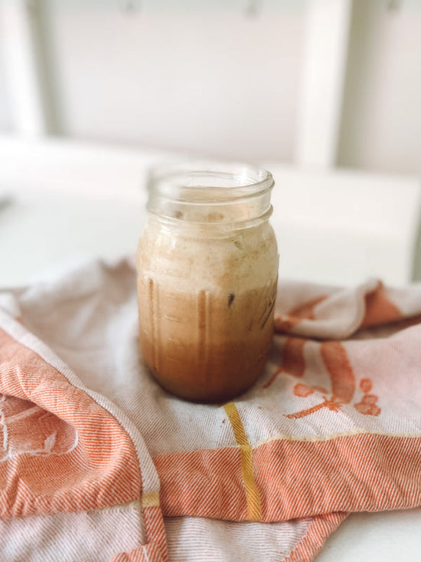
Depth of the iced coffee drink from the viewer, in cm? 39.1
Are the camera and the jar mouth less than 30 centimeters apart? No
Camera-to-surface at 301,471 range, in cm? 37.1
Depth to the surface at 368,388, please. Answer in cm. 43.5
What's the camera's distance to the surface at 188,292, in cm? 39.6
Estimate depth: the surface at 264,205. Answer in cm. 40.1
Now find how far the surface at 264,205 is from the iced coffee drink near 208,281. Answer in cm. 5.2
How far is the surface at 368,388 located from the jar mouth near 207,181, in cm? 15.3
